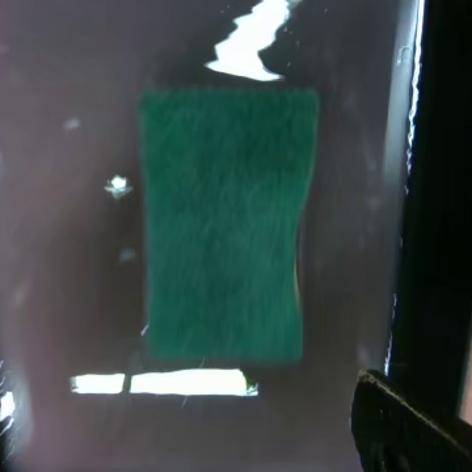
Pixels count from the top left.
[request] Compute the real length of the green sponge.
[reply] 8.9 cm
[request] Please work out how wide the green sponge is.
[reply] 4.7 cm
